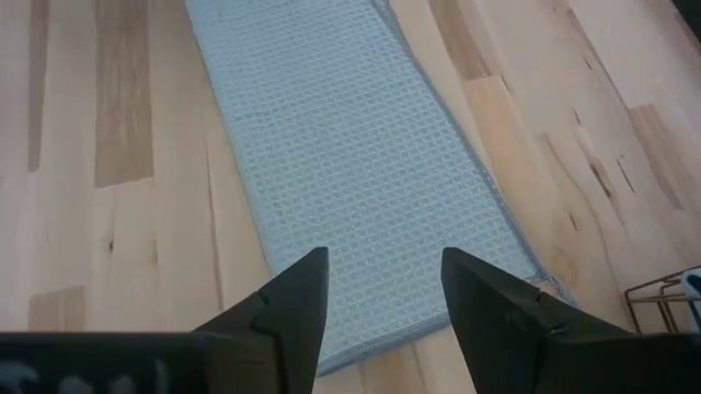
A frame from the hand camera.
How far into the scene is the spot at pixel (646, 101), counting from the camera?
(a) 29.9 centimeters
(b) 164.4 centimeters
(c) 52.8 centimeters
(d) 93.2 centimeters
(a) 29.9 centimeters
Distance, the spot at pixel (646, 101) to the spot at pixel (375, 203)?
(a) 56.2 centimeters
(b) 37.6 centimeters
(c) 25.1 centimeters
(c) 25.1 centimeters
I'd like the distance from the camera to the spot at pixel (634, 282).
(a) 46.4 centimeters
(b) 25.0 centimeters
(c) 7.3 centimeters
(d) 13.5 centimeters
(b) 25.0 centimeters
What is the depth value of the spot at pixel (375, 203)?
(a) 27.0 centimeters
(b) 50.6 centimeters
(a) 27.0 centimeters
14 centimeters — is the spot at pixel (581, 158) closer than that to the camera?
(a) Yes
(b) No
(b) No
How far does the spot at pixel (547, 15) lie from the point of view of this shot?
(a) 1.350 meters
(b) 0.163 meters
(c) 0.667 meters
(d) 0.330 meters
(d) 0.330 meters
